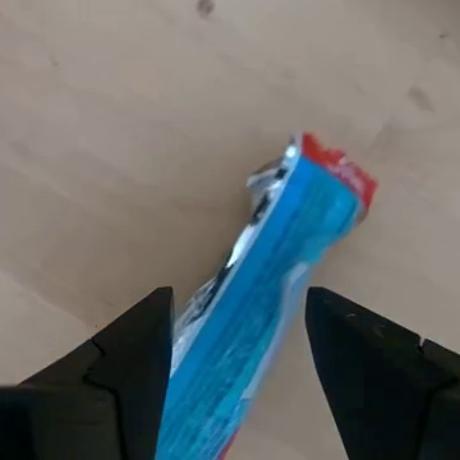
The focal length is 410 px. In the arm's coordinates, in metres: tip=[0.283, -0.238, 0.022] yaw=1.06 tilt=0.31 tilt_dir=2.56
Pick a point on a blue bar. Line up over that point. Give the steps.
Blue bar: at (270, 276)
Spot straight below the gripper: (242, 303)
Error right in the image ~ 0.005 m
Error up in the image ~ 0.009 m
Image right, in the arm's axes = (cos(yaw), sin(yaw)) = (cos(1.06), sin(1.06)) = (0.489, 0.872)
Image up, in the arm's axes = (-sin(yaw), cos(yaw)) = (-0.872, 0.489)
Move = error right * image right + error up * image up = 0.005 * (0.489, 0.872) + 0.009 * (-0.872, 0.489) = (-0.005, 0.009) m
Target = tip + move = (0.283, -0.238) + (-0.005, 0.009) = (0.278, -0.229) m
Length of the move = sqrt((-0.005)**2 + 0.009**2) = 0.010 m
Lined up to begin with (within 0.02 m)? 0.010 < 0.02, so yes
